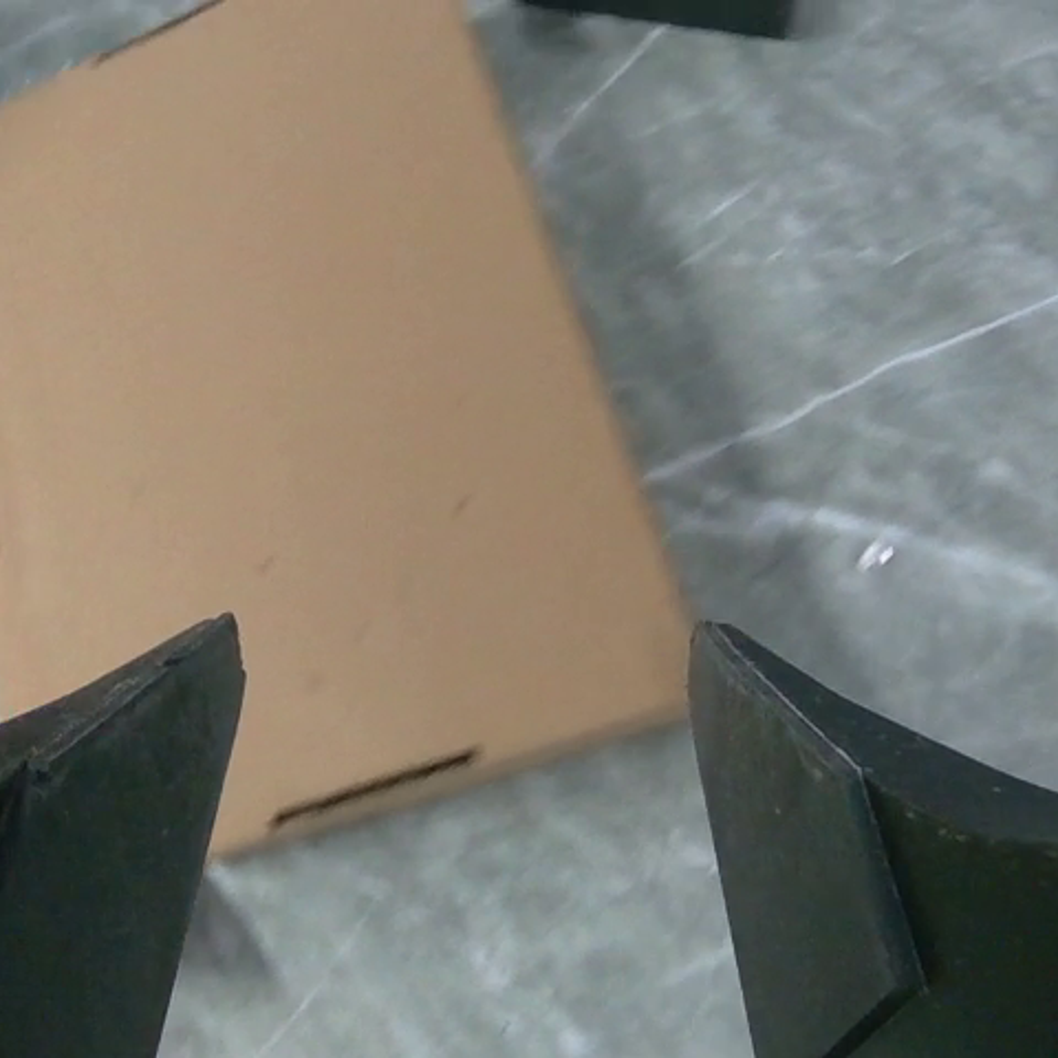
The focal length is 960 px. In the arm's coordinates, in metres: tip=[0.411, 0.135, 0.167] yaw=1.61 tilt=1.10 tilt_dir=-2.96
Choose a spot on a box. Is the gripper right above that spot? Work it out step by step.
Box: pixel (287, 430)
Spot straight below the gripper: (583, 677)
Offset right in the image ≈ -0.084 m
Offset up in the image ≈ 0.069 m
Image right, in the arm's axes = (cos(yaw), sin(yaw)) = (cos(1.61), sin(1.61)) = (-0.039, 0.999)
Image up, in the arm's axes = (-sin(yaw), cos(yaw)) = (-0.999, -0.039)
Move = offset right × image right + offset up × image up = -0.084 × (-0.039, 0.999) + 0.069 × (-0.999, -0.039) = (-0.066, -0.087) m
Target = tip + move = (0.411, 0.135) + (-0.066, -0.087) = (0.345, 0.048) m
Distance to move = √((-0.066)² + (-0.087)²) = 0.109 m
Lined up (within 0.02 m)? 0.109 ≥ 0.02, so no
